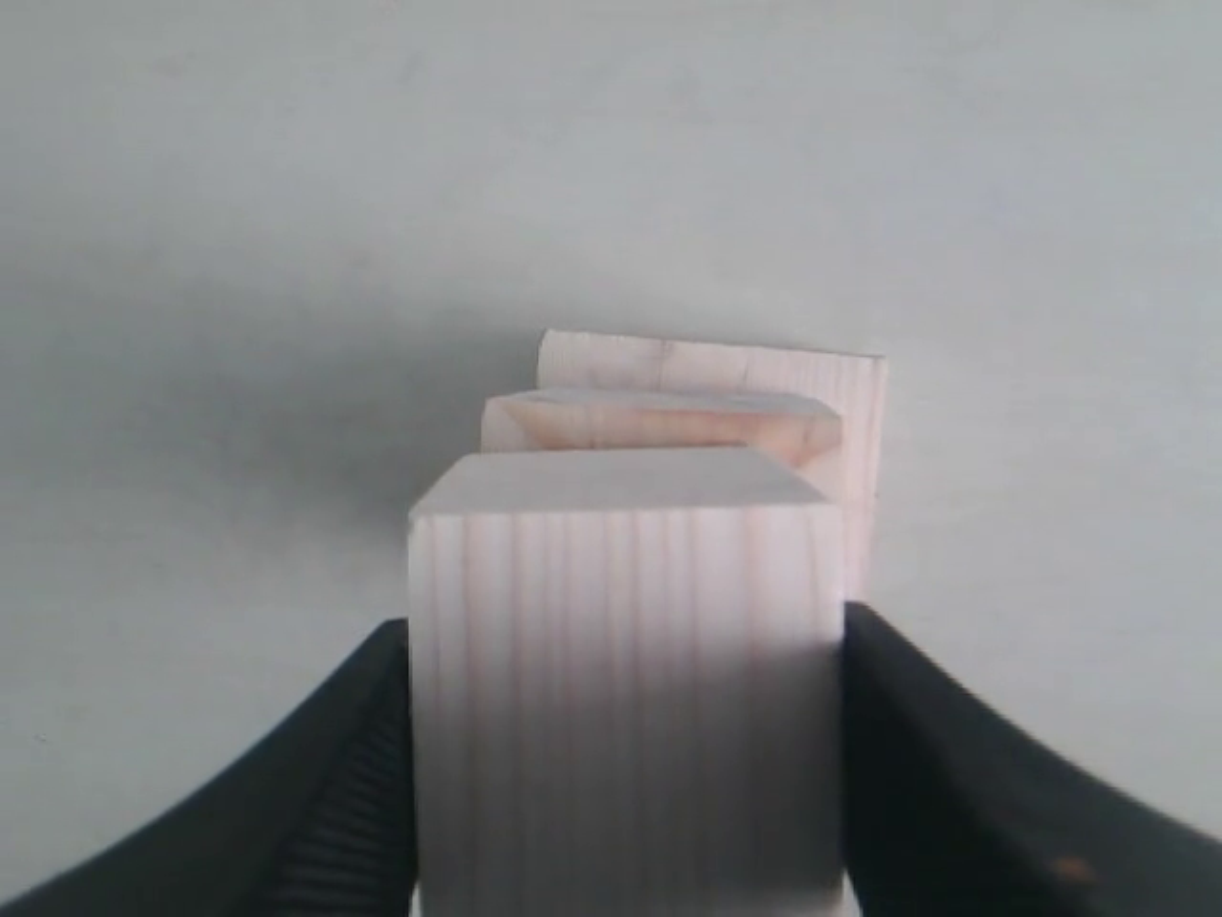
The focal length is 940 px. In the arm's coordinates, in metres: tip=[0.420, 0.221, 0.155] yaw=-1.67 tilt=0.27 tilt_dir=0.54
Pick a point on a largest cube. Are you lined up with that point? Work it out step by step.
Largest cube: pixel (625, 616)
Where the gripper would land: (620, 685)
Gap right in the picture ≈ 0.003 m
Gap up in the picture ≈ 0.014 m
Picture right, in the arm's axes = (cos(yaw), sin(yaw)) = (cos(-1.67), sin(-1.67)) = (-0.099, -0.995)
Picture up, in the arm's axes = (-sin(yaw), cos(yaw)) = (0.995, -0.099)
Move = gap right × picture right + gap up × picture up = 0.003 × (-0.099, -0.995) + 0.014 × (0.995, -0.099) = (0.014, -0.004) m
Target = tip + move = (0.420, 0.221) + (0.014, -0.004) = (0.434, 0.217) m
Length of the move = √(0.014² + (-0.004)²) = 0.015 m
Lined up (within 0.02 m)? 0.015 < 0.02, so yes
